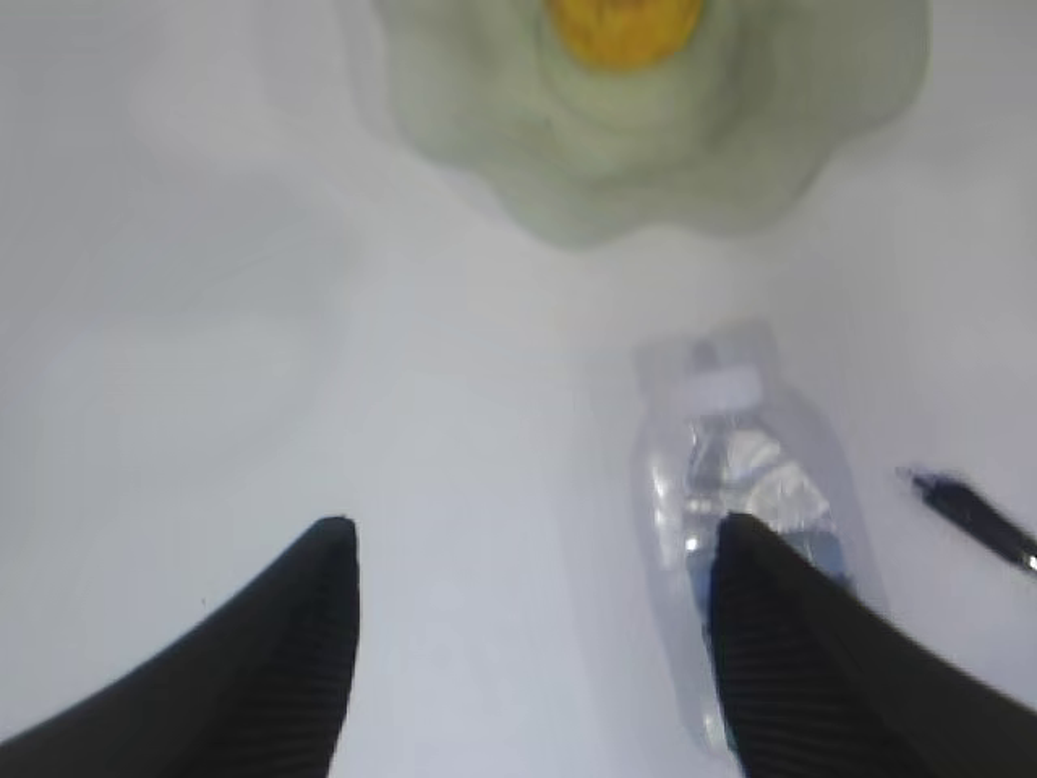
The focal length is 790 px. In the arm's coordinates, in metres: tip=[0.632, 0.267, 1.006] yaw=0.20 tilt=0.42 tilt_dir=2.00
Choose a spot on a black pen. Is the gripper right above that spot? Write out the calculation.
Black pen: at (948, 495)
Spot straight below the gripper: (577, 456)
Gap right in the image ≈ 0.151 m
Gap up in the image ≈ -0.011 m
Image right, in the arm's axes = (cos(yaw), sin(yaw)) = (cos(0.20), sin(0.20)) = (0.980, 0.199)
Image up, in the arm's axes = (-sin(yaw), cos(yaw)) = (-0.199, 0.980)
Move = gap right × image right + gap up × image up = 0.151 × (0.980, 0.199) + (-0.011) × (-0.199, 0.980) = (0.150, 0.019) m
New position = tip + move = (0.632, 0.267) + (0.150, 0.019) = (0.782, 0.286) m
Length of the move = √(0.150² + 0.019²) = 0.151 m
Lined up (within 0.02 m)? 0.151 ≥ 0.02, so no
